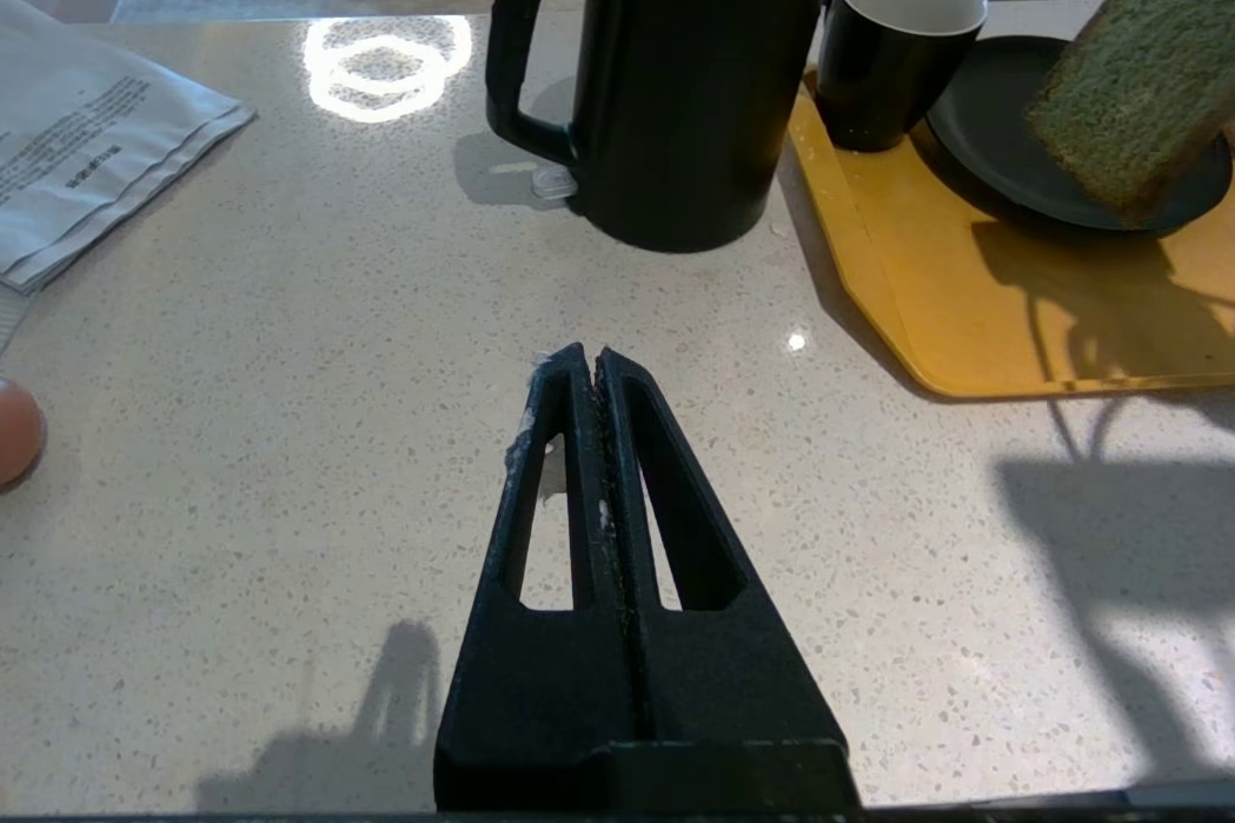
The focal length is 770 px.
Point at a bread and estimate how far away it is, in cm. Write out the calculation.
Position in the image: (1149, 83)
Endpoints: (1087, 24), (1219, 129)
Size in pixels = √((1219 − 1087)² + (129 − 24)²) = 169 px
Physical size ≈ 8.4 cm
Distance from the camera = focal length × physical size ÷ size in pixels = 770 × 8.4 ÷ 169 = 38.3 cm
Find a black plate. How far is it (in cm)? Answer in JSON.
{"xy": [976, 120], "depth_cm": 54.6}
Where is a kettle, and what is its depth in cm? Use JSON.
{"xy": [694, 41], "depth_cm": 38.7}
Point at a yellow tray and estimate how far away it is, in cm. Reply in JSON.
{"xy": [1034, 309], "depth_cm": 47.2}
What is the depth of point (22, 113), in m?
0.549
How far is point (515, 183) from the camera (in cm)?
53.1
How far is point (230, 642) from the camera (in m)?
0.359
